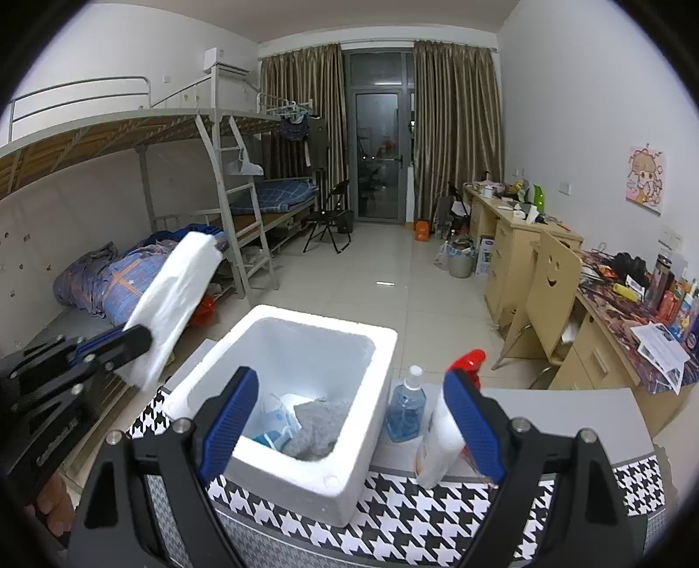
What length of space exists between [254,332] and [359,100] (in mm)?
3764

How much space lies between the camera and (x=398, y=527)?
21.3 centimetres

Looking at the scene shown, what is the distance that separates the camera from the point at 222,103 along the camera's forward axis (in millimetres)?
2336

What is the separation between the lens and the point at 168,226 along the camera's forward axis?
79.03 inches

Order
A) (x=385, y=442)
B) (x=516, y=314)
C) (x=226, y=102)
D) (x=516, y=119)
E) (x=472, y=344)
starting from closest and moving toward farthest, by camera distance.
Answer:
(x=385, y=442) → (x=516, y=314) → (x=472, y=344) → (x=516, y=119) → (x=226, y=102)

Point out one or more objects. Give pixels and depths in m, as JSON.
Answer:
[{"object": "foam box", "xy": [306, 476], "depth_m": 0.142}]

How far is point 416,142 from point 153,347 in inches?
140.15

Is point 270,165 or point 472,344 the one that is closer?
point 472,344

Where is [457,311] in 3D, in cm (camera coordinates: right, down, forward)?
(78.3, 9.5, 185.6)

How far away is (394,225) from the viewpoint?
3.666 meters

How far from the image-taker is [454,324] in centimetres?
172.9

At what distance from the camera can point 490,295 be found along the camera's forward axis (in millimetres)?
1804

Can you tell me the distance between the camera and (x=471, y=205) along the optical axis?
8.541 feet

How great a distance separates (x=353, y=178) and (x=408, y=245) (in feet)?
4.376

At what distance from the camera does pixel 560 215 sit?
1.507 metres

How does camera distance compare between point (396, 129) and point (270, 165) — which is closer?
point (396, 129)

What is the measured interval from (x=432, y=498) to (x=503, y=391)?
0.216 meters

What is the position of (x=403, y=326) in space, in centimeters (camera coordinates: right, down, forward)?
(34.6, 18.3, 174.2)
